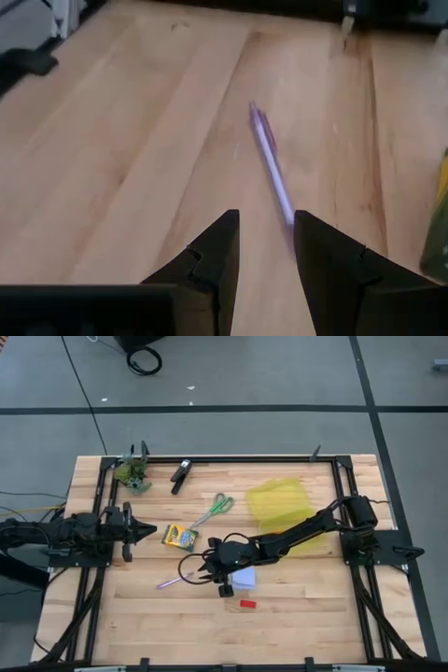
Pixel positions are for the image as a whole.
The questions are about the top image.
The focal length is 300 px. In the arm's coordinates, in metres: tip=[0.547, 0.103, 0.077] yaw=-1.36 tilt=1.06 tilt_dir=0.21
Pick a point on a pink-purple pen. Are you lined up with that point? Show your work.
Pink-purple pen: at (269, 166)
Spot straight below the gripper: (257, 295)
Gap right in the image ≈ 0.011 m
Gap up in the image ≈ 0.093 m
Image right, in the arm's axes = (cos(yaw), sin(yaw)) = (cos(-1.36), sin(-1.36)) = (0.209, -0.978)
Image up, in the arm's axes = (-sin(yaw), cos(yaw)) = (0.978, 0.209)
Move = gap right × image right + gap up × image up = 0.011 × (0.209, -0.978) + 0.093 × (0.978, 0.209) = (0.093, 0.009) m
New position = tip + move = (0.547, 0.103) + (0.093, 0.009) = (0.640, 0.112) m
Distance to move = √(0.093² + 0.009²) = 0.093 m
Lined up (within 0.02 m)? 0.093 ≥ 0.02, so no
